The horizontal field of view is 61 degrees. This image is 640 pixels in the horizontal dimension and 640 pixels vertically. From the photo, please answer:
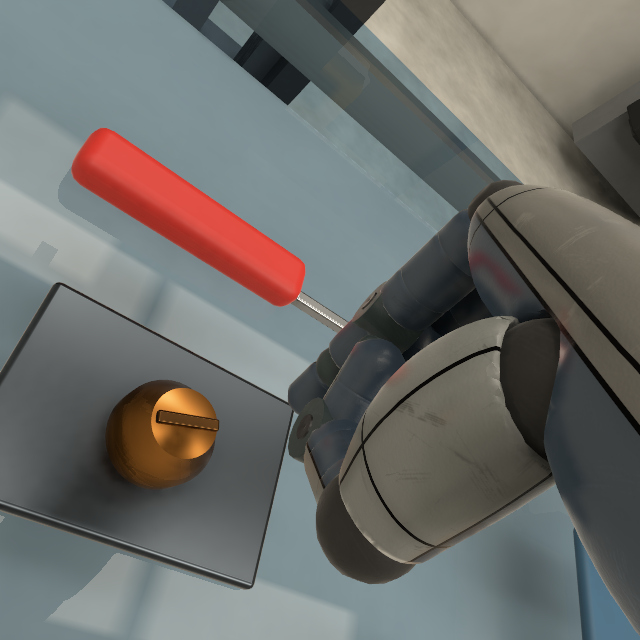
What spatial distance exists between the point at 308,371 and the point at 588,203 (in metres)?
0.093

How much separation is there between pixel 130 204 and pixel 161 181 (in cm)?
1.9

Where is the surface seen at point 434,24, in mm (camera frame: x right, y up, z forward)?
(632, 1630, 2985)

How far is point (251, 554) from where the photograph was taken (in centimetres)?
23.8

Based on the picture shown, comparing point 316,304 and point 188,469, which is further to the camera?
point 316,304

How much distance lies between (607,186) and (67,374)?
4.525 m

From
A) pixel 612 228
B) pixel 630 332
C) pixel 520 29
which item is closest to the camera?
pixel 630 332

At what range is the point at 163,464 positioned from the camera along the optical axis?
20.7 centimetres

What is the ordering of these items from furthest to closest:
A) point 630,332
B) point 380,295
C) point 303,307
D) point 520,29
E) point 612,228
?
1. point 520,29
2. point 303,307
3. point 380,295
4. point 612,228
5. point 630,332

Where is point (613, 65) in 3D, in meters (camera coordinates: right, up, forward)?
(1.853, 1.606, 3.415)

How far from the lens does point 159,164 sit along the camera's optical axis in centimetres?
26.6

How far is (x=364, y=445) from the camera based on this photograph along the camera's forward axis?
9.5 centimetres

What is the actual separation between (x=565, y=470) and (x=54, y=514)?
7.35 inches

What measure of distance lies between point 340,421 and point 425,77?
2852mm

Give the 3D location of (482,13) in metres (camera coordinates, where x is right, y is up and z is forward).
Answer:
(0.994, 1.875, 3.309)

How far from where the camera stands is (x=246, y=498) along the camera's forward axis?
0.807ft

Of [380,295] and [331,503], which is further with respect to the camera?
[380,295]

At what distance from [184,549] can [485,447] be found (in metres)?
0.178

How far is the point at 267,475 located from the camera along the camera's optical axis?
257mm

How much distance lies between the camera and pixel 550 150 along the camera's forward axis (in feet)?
11.408

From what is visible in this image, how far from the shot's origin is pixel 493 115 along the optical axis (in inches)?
120.45

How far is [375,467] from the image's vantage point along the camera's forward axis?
92 mm

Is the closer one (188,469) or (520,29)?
(188,469)
